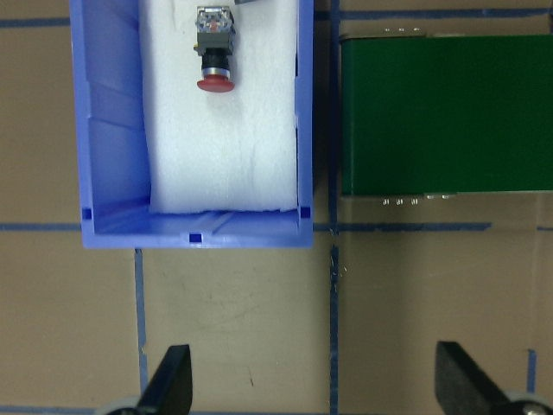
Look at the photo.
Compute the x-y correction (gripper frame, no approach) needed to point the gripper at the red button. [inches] left: 3.2 inches, up: 6.2 inches
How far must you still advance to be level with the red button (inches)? ~10.5 inches
